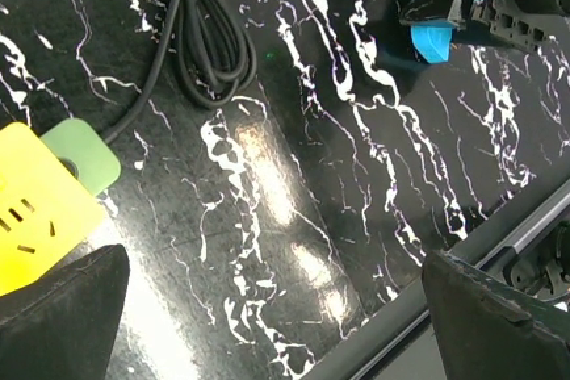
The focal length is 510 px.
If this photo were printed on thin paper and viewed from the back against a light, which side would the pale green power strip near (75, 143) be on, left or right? right
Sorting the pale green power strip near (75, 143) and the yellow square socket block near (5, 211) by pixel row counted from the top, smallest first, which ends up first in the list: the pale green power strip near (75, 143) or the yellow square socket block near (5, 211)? the pale green power strip
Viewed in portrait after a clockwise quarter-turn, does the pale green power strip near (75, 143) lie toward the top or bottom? top
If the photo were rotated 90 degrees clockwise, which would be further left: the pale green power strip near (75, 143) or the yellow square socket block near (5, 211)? the yellow square socket block
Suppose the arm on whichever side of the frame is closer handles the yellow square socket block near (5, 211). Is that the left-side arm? yes
